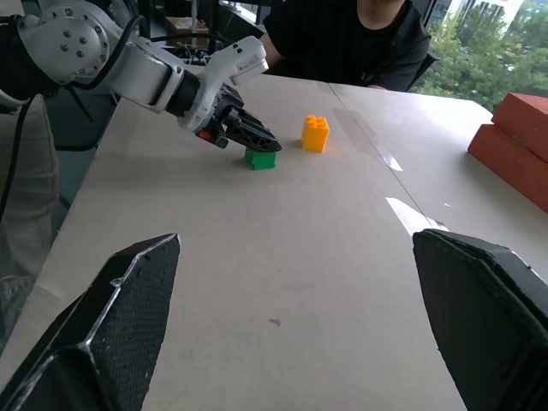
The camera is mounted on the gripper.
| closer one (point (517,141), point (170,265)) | point (170,265) |
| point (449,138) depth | 60.3 centimeters |
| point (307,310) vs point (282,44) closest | point (307,310) |
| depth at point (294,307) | 26.8 centimeters |
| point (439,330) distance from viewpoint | 8.3 centimeters |
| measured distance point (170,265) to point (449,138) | 63.5 centimeters |
